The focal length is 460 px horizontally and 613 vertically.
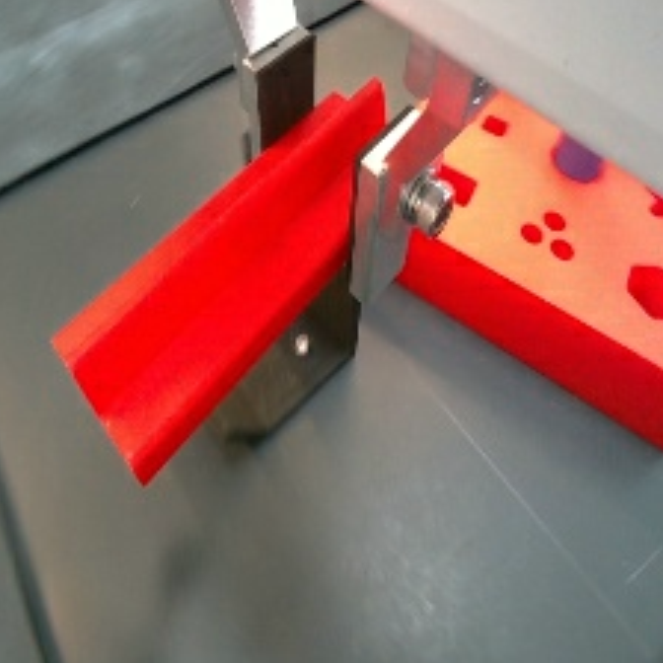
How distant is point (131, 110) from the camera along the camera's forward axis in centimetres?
43.1

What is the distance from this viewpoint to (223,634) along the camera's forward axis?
0.809ft

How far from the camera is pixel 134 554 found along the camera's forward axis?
26.2cm

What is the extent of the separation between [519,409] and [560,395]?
0.03m

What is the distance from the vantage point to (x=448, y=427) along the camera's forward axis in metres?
0.30

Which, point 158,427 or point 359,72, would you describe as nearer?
point 158,427

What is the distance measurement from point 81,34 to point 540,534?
48.1 cm

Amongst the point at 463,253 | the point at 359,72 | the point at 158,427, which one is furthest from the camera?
the point at 359,72

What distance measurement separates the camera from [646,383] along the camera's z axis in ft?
0.93

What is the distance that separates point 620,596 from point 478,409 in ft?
0.34

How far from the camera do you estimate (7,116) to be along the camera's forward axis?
0.39 metres

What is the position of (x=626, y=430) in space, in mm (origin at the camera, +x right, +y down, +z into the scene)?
(190, 48, 308)

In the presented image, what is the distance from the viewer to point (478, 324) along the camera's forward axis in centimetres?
33.3

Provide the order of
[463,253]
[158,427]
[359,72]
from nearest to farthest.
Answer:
[158,427] < [463,253] < [359,72]

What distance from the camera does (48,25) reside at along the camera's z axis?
1.302 ft

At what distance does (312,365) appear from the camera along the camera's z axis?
315 mm

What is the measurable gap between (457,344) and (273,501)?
153mm

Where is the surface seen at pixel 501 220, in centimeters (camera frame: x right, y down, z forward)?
(11.6, -5.7, 32.0)

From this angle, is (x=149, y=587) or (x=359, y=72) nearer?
(x=149, y=587)

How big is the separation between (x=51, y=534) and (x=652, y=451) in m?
0.37

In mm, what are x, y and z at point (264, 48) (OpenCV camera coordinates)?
(-20, -65, 138)

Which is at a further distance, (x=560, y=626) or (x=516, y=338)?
(x=516, y=338)

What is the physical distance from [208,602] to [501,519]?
0.566ft
